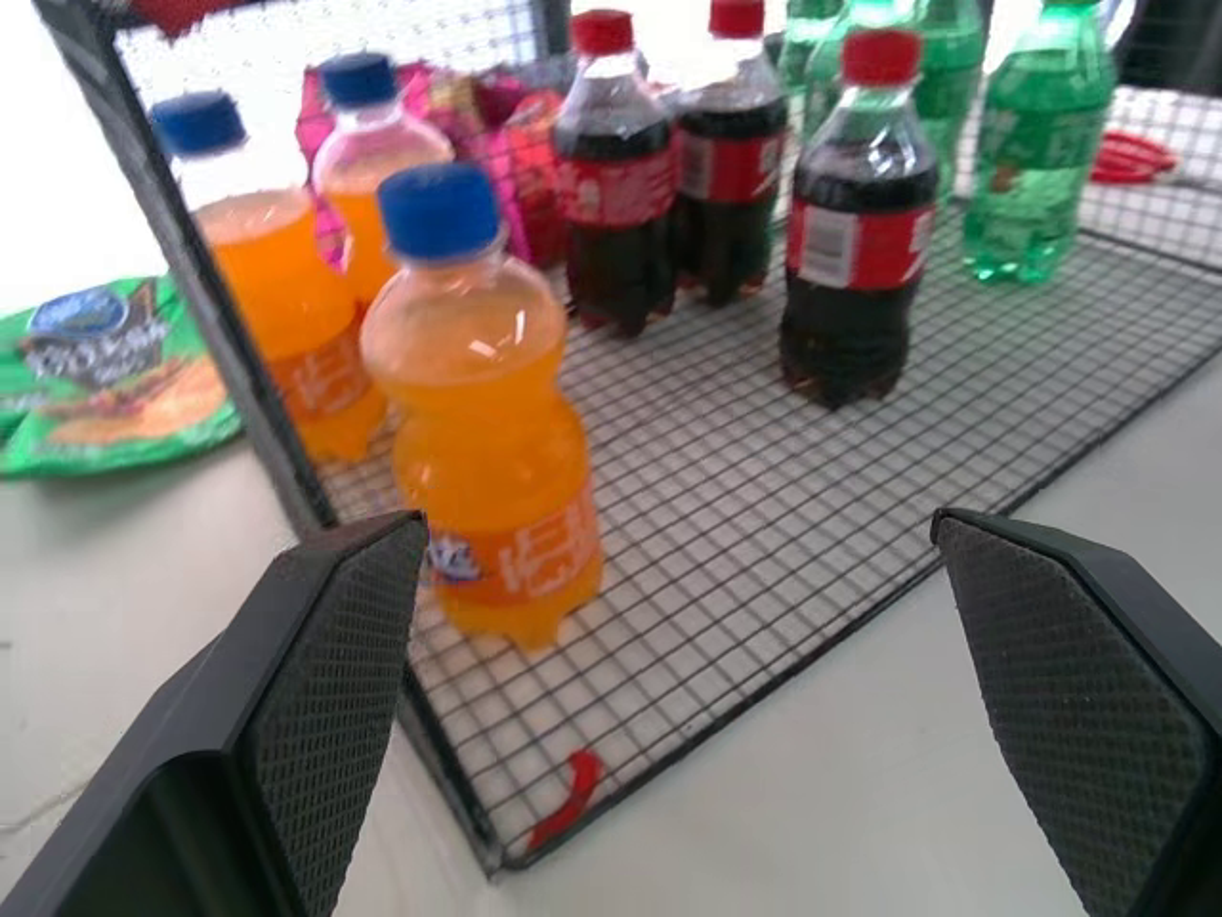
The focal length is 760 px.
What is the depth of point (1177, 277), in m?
0.429
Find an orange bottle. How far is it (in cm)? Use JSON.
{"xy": [487, 449], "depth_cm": 21.1}
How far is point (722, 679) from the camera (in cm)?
25.4
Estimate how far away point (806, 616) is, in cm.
27.0
